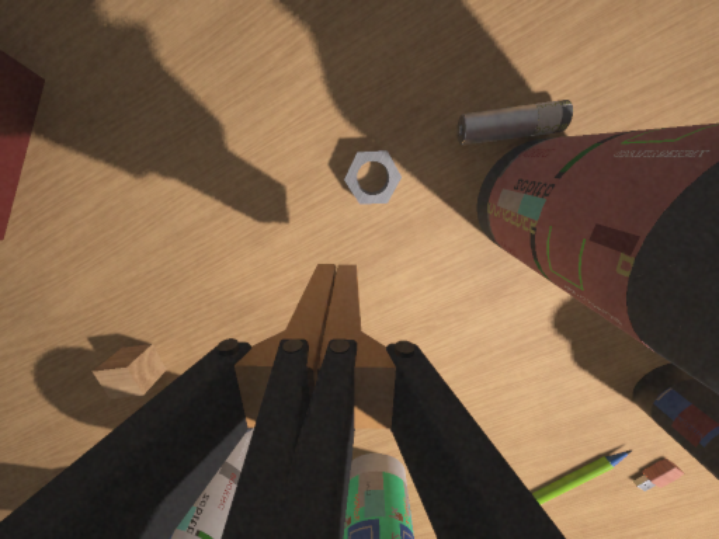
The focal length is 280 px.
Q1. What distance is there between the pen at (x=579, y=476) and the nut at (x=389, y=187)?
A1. roughly 30.2cm

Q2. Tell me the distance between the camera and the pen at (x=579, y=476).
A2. roughly 24.3cm

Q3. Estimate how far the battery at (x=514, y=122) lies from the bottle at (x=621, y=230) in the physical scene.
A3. roughly 8.6cm

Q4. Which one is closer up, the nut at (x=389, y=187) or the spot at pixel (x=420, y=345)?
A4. the nut at (x=389, y=187)

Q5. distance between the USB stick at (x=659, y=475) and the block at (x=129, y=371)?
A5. roughly 42.5cm

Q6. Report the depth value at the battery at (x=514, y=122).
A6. roughly 13.2cm

